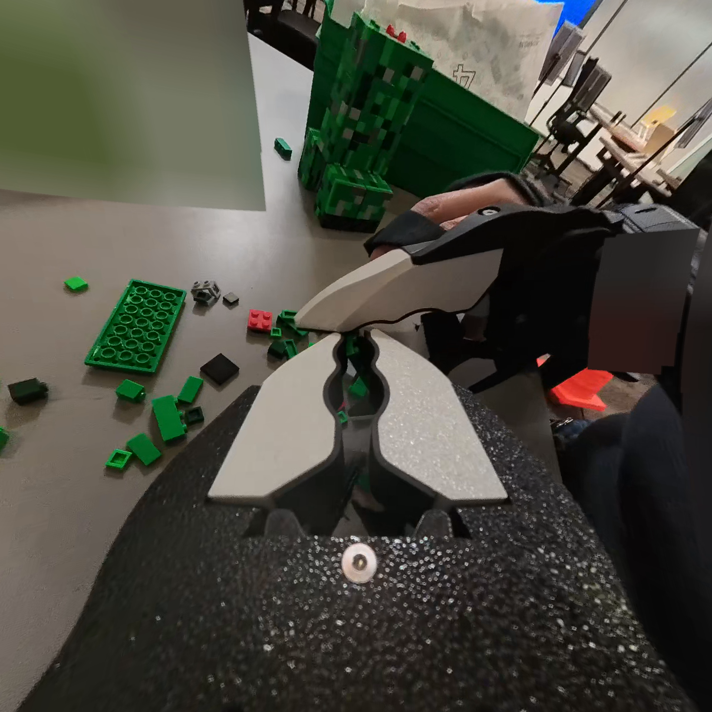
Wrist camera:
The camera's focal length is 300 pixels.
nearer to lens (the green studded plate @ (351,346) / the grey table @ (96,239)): The green studded plate.
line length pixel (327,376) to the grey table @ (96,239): 217 mm.
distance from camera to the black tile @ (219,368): 185 mm.
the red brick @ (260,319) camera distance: 213 mm.
